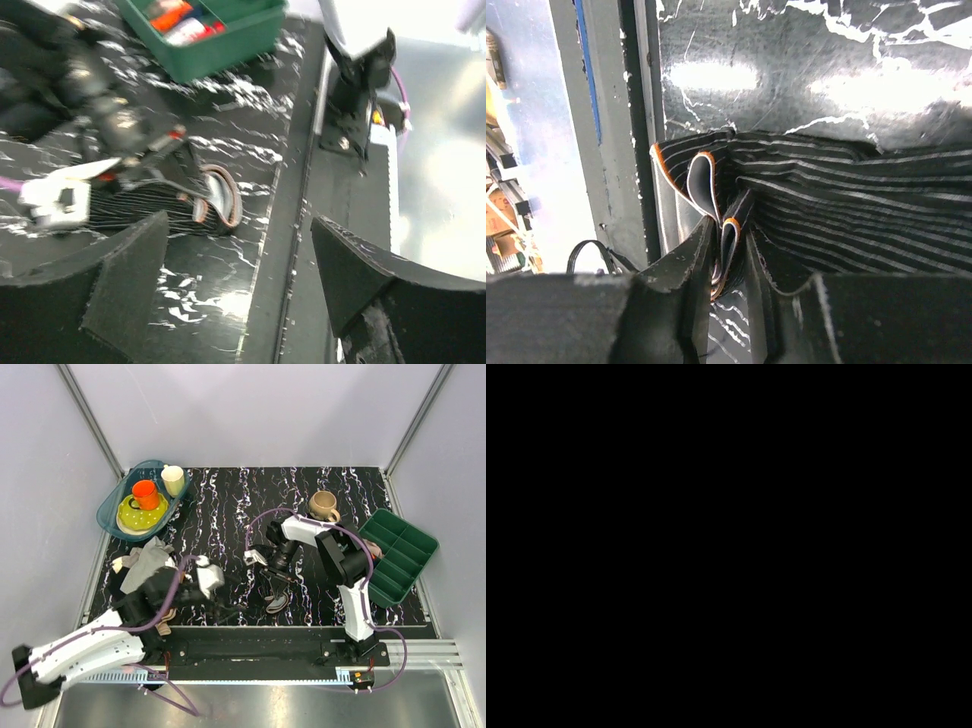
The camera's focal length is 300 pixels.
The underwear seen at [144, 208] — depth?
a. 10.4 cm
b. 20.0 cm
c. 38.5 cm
c.
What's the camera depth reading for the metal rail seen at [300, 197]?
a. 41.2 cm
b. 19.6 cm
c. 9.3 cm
a.
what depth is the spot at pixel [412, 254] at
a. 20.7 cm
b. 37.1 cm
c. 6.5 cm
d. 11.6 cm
b.
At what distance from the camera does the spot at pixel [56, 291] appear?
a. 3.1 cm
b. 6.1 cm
b.
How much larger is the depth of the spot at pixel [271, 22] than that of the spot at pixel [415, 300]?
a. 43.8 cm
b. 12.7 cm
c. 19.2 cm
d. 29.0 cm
a.
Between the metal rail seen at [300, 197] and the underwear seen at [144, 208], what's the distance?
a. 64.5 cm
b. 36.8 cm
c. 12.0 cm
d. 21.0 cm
d.
